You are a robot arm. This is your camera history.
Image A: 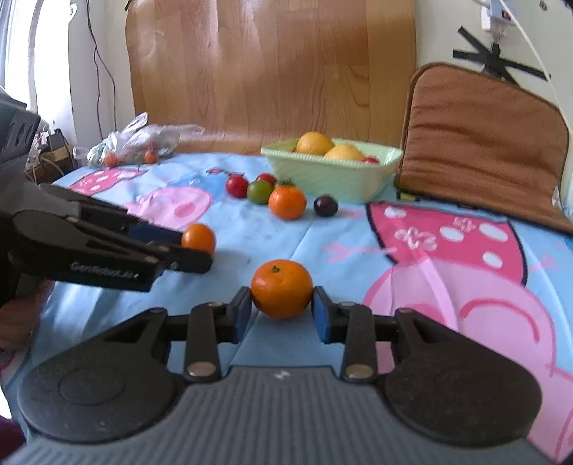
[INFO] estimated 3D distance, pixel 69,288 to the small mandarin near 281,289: 196mm
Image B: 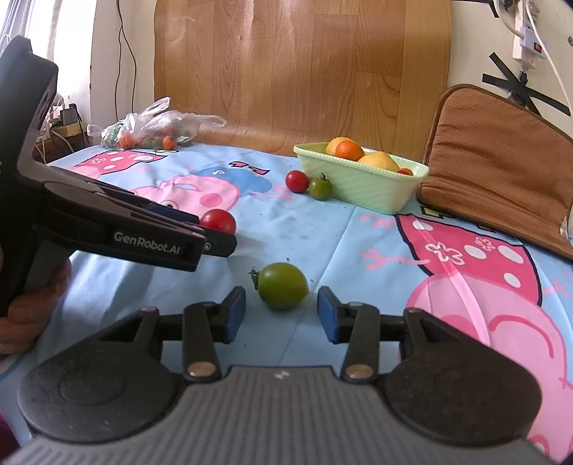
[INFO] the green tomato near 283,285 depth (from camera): 139mm
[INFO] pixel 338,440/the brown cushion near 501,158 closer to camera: Pixel 338,440
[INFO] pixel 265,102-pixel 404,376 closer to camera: Pixel 404,376
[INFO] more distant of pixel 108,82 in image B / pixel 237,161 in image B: Pixel 108,82 in image B
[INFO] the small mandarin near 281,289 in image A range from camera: 131mm
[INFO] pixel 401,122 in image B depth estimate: 446mm
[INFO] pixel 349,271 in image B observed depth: 197mm
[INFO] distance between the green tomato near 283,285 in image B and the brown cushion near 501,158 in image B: 493mm
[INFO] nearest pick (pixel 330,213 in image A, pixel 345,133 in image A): Pixel 330,213 in image A
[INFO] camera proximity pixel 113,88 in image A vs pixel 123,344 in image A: Pixel 123,344 in image A
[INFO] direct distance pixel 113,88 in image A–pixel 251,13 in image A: 556mm
